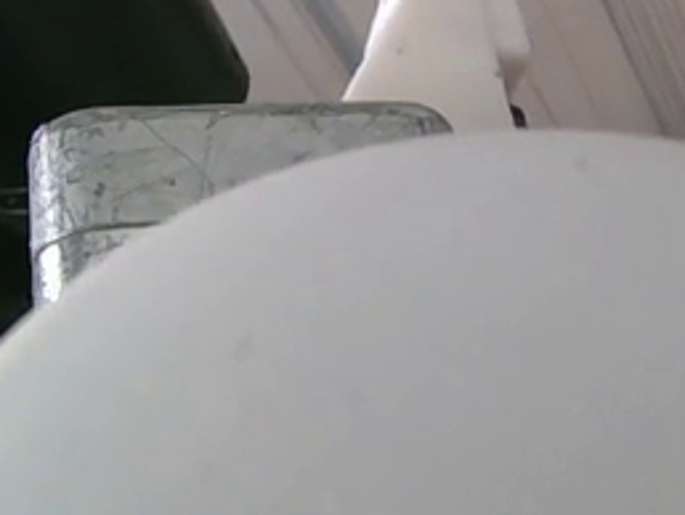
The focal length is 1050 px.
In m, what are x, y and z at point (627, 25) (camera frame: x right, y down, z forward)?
(0.211, -0.171, 0.748)

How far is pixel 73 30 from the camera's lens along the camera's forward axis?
6.81 inches

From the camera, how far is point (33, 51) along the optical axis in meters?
0.17

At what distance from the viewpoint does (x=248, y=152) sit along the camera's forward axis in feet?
0.34

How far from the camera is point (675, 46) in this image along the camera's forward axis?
762 millimetres

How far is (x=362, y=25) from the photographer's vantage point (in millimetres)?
722

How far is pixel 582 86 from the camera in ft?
2.52

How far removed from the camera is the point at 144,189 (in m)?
0.10

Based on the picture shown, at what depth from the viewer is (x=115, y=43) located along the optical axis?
0.18 meters

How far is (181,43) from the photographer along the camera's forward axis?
0.19 metres
